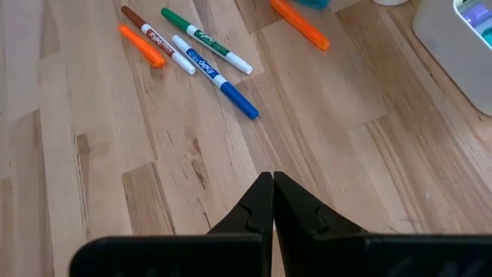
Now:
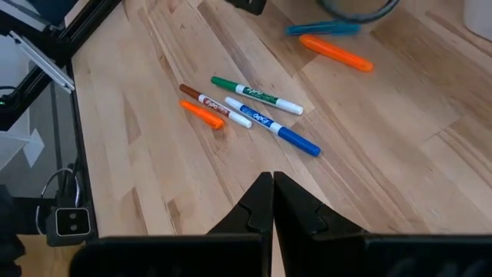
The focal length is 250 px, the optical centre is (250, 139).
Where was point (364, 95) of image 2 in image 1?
[314, 72]
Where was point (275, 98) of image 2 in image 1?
[227, 51]
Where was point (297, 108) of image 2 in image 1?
[247, 67]
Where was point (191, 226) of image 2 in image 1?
[100, 166]
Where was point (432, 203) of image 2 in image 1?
[344, 184]
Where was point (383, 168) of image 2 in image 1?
[312, 145]
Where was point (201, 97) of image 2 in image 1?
[145, 27]
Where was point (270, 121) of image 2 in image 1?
[216, 72]
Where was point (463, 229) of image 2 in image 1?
[361, 210]
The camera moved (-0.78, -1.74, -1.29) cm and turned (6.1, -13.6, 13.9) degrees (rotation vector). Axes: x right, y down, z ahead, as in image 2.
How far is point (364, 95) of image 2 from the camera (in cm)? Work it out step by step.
Match in image 1: (314, 72)
Lens distortion: small
Corrected for the turn = (314, 72) rotated by (-6.1, 13.6, -13.9) degrees = (363, 74)
Shift in y = 74 - 95 = -21 px
Pixels from centre = 74 - 139 = -65 px
Depth = (focal length · move down - pixels from centre · move ahead) / shift = (250 · (-1.74) - (-65) · (-1.29)) / (-21) = (-435 - 83.85) / (-21) = -518.85 / (-21) = 24.7 cm
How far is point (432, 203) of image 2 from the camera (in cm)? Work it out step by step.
Match in image 1: (344, 184)
Lens distortion: small
Corrected for the turn = (344, 184) rotated by (-6.1, 13.6, -13.9) degrees = (436, 184)
Shift in y = 184 - 203 = -19 px
Pixels from centre = 184 - 139 = 45 px
Depth = (focal length · move down - pixels from centre · move ahead) / shift = (250 · (-1.74) - 45 · (-1.29)) / (-19) = (-435 - (-58.05)) / (-19) = -376.95 / (-19) = 19.8 cm
